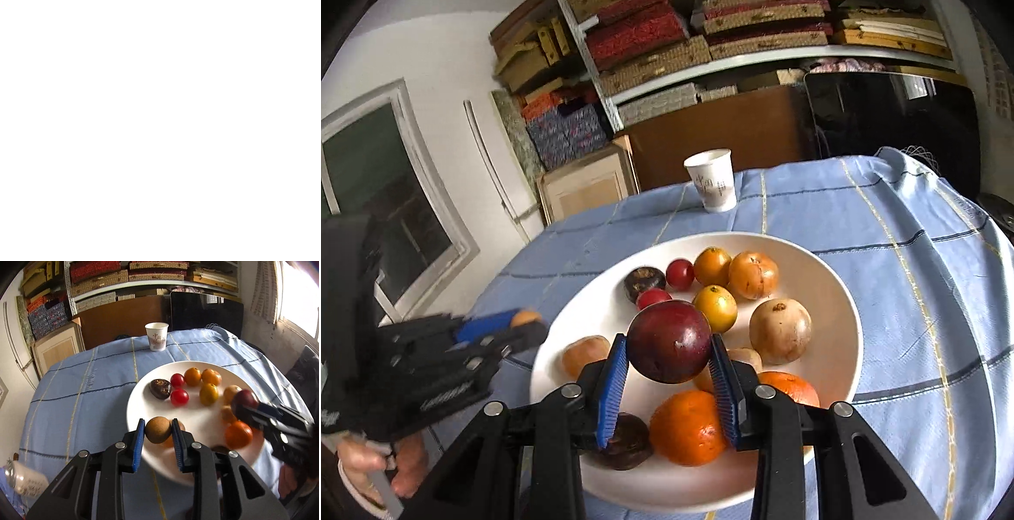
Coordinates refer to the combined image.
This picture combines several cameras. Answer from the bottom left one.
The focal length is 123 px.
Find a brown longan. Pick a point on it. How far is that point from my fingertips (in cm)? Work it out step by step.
Where the fingertips would meet: pixel (157, 424), depth: about 13.1 cm
Brown longan: pixel (158, 429), depth: about 10.6 cm
Ahead = object depth - fingertip depth = 10.6 - 13.1 = -2.5 cm
Right of the fingertips: about 0.1 cm
Down from the fingertips: about -0.1 cm
Total distance = sqrt(ahead^2 + right^2 + down^2) = sqrt((-2.5)^2 + 0.1^2 + (-0.1)^2) = 2.5 cm
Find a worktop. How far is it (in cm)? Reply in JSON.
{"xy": [79, 385], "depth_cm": 29.4}
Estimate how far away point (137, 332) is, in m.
1.068
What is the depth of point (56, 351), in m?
0.843
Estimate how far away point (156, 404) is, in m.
0.229
